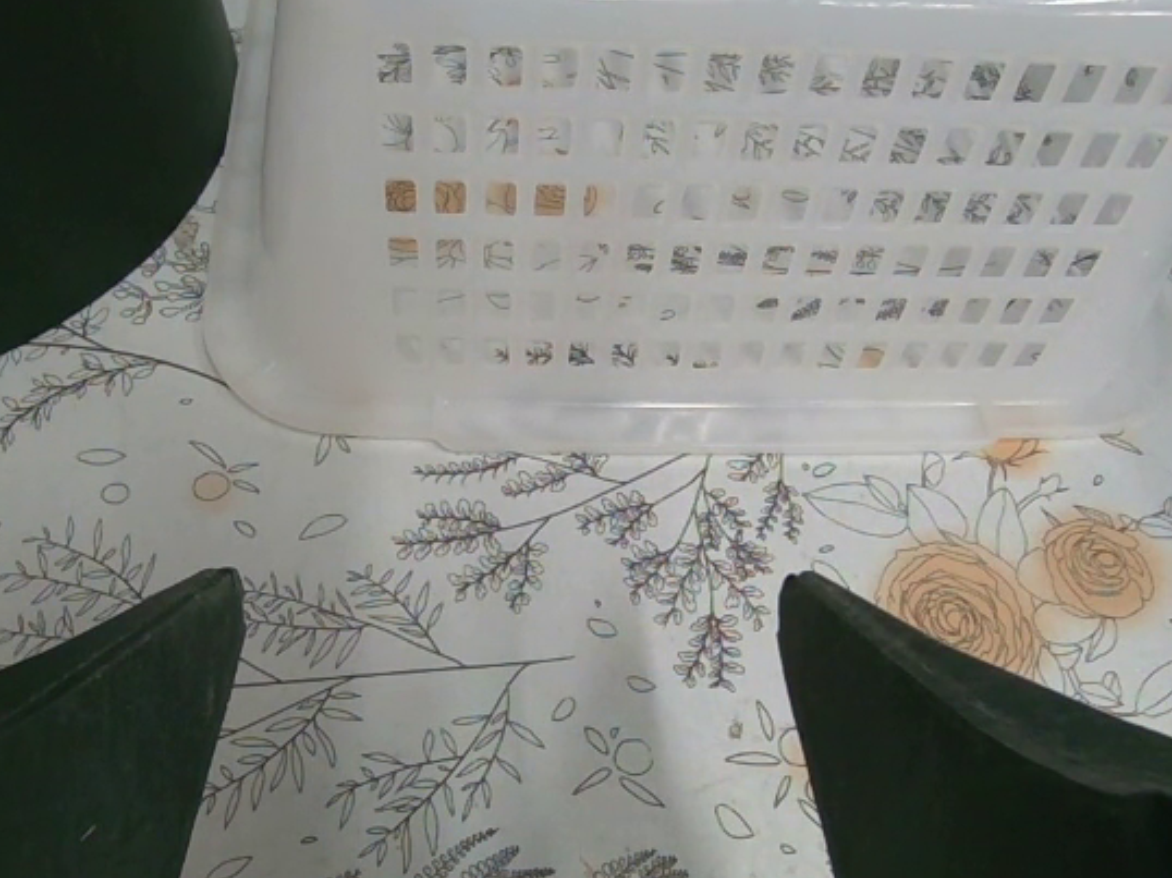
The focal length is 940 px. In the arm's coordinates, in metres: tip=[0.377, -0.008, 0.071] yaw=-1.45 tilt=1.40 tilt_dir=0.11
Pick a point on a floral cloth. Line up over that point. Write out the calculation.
Floral cloth: at (506, 800)
Where the gripper would land: (501, 703)
Gap right in the image ≈ 0.002 m
Gap up in the image ≈ -0.020 m
Image right, in the arm's axes = (cos(yaw), sin(yaw)) = (cos(-1.45), sin(-1.45)) = (0.121, -0.993)
Image up, in the arm's axes = (-sin(yaw), cos(yaw)) = (0.993, 0.121)
Move = gap right * image right + gap up * image up = 0.002 * (0.121, -0.993) + (-0.020) * (0.993, 0.121) = (-0.020, -0.004) m
Goal = tip + move = (0.377, -0.008) + (-0.020, -0.004) = (0.357, -0.012) m
Distance to move = sqrt((-0.020)^2 + (-0.004)^2) = 0.02040 m
Lined up to begin with (within 0.02 m)? 0.02040 >= 0.02, so no
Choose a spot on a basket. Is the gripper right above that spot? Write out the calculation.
Basket: at (674, 194)
Where the gripper would land: (501, 703)
Gap right in the image ≈ 0.033 m
Gap up in the image ≈ 0.090 m
Image right, in the arm's axes = (cos(yaw), sin(yaw)) = (cos(-1.45), sin(-1.45)) = (0.121, -0.993)
Image up, in the arm's axes = (-sin(yaw), cos(yaw)) = (0.993, 0.121)
Move = gap right * image right + gap up * image up = 0.033 * (0.121, -0.993) + 0.090 * (0.993, 0.121) = (0.093, -0.022) m
Goal = tip + move = (0.377, -0.008) + (0.093, -0.022) = (0.470, -0.030) m
Distance to move = sqrt(0.093^2 + (-0.022)^2) = 0.096 m
Lined up (within 0.02 m)? 0.096 >= 0.02, so no
